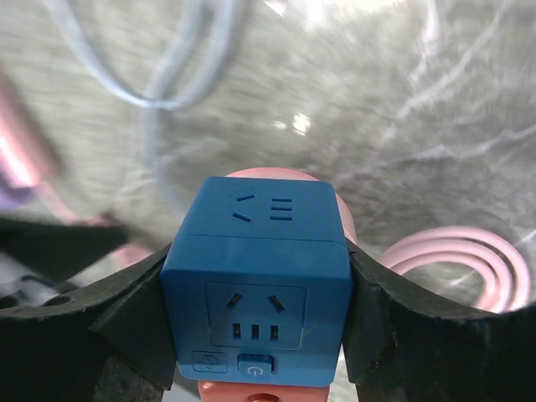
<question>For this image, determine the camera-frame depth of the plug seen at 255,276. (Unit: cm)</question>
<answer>10 centimeters</answer>
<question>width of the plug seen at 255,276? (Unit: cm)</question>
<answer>6 centimeters</answer>
